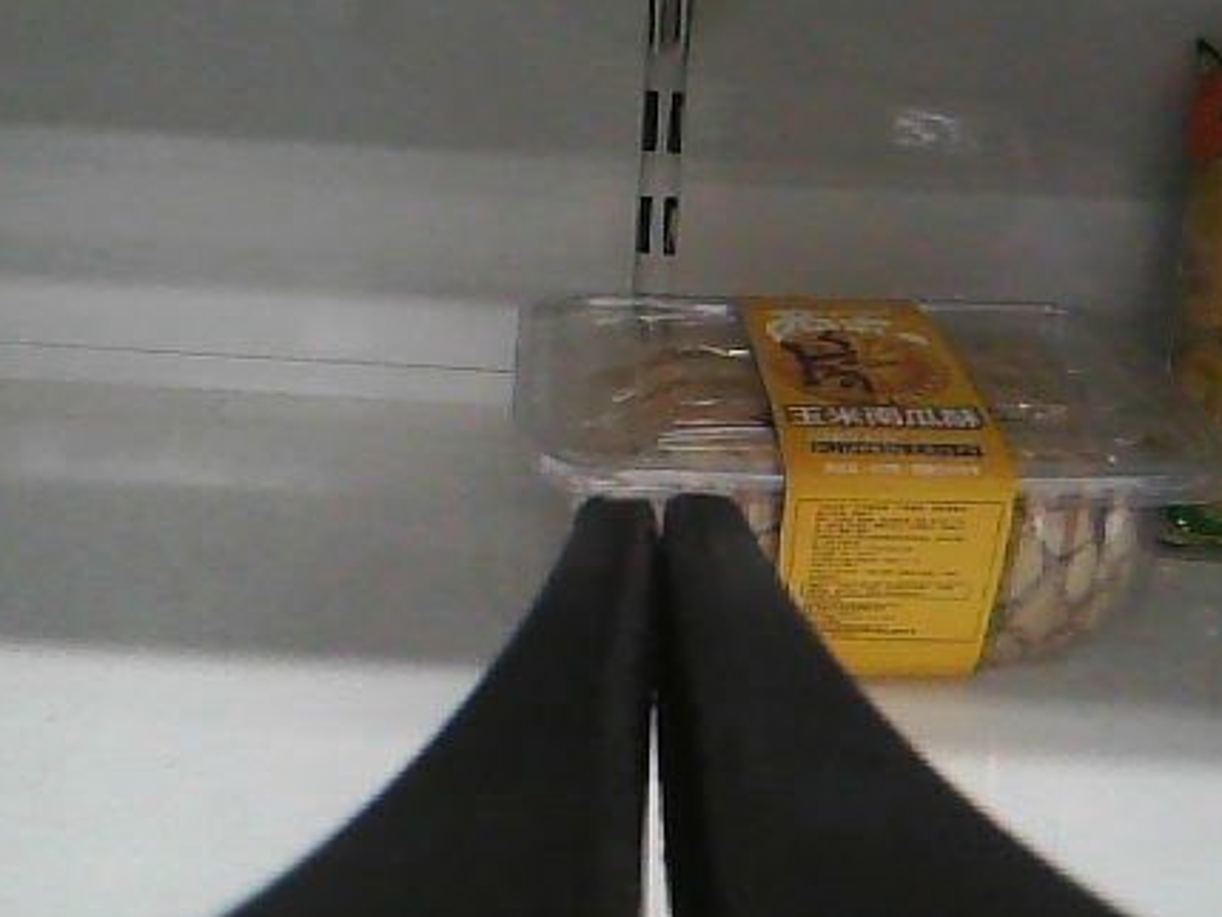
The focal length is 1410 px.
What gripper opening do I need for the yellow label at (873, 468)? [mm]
72
